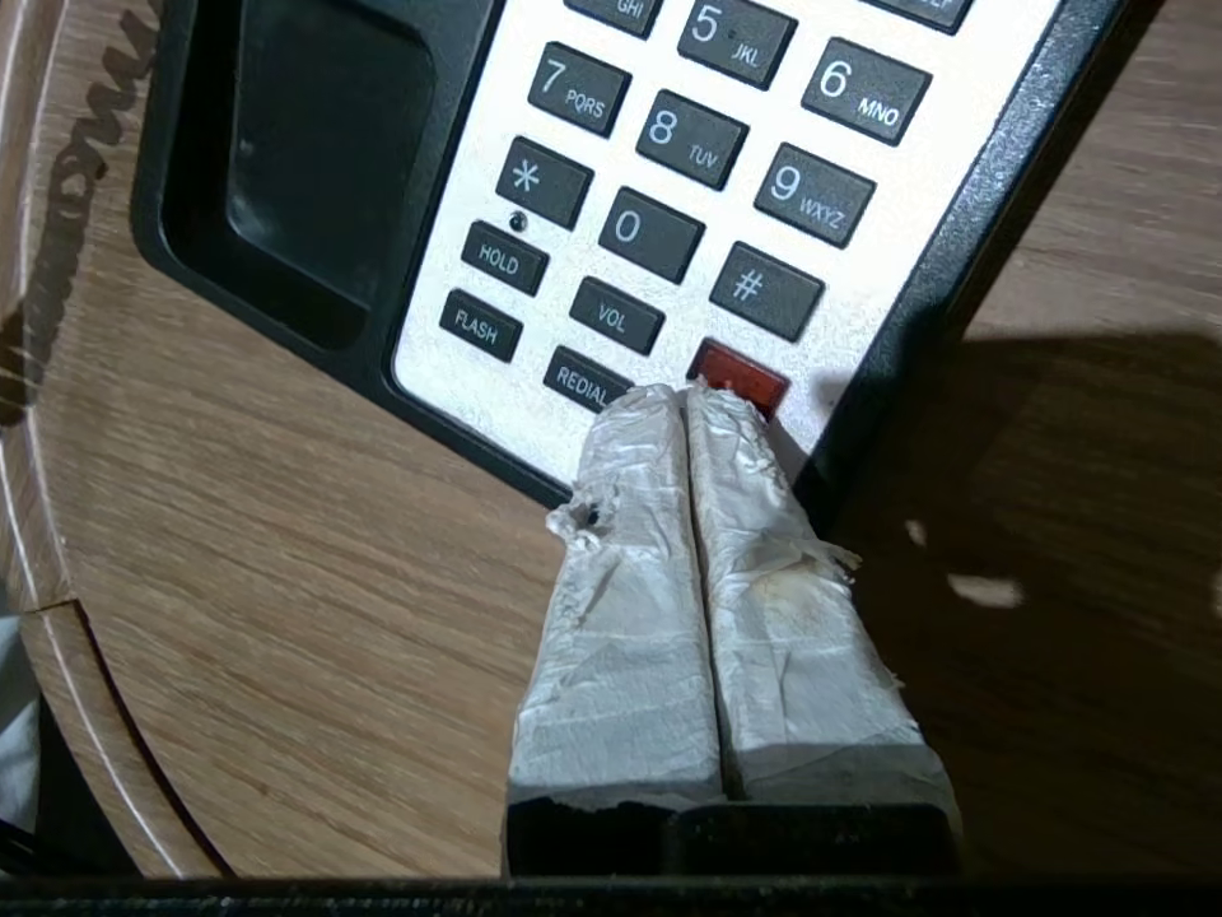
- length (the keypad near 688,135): 0.015 metres
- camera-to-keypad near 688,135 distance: 0.122 metres
